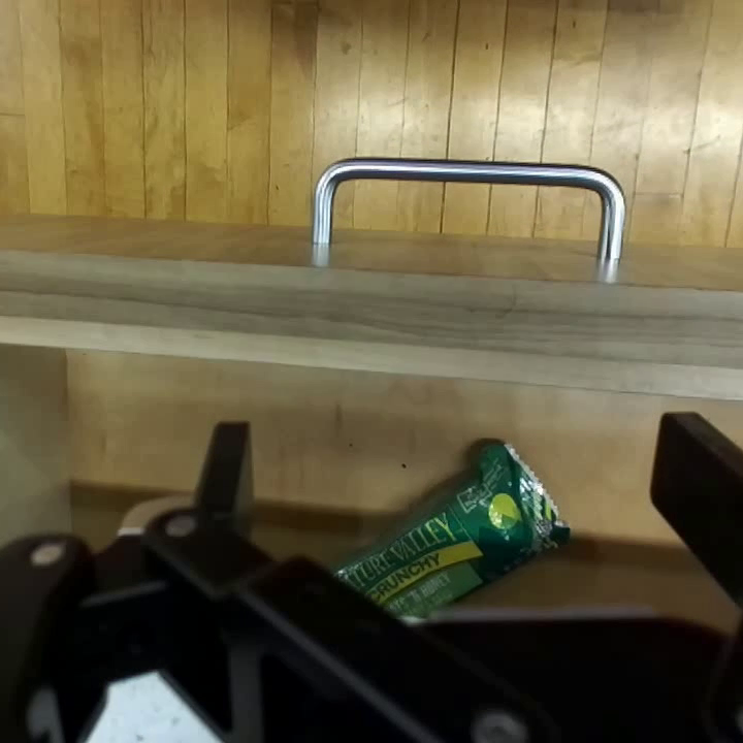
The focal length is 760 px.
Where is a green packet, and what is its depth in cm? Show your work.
Position in the image: (486, 524)
Opposite edges: (420, 507), (485, 583)
Size in the image = √((485 − 420)² + (583 − 507)²) = 100 px
True size ≈ 3.9 cm
Distance from the camera = focal length × true size / size in the image = 760 × 3.9 / 100 = 29.6 cm
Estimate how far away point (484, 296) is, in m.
0.193
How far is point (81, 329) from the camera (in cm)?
21.6
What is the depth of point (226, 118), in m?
0.914
